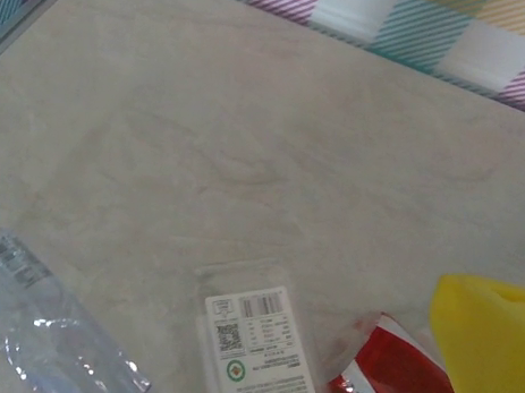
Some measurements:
After rotating the picture half a turn, is the red label @ (391, 369) on the left or right of the white label @ (257, 355)?
A) right
B) left
B)

Looking through the camera, which side of the red label @ (391, 369) does the white label @ (257, 355) sit on, right or left?
A) left
B) right
A)

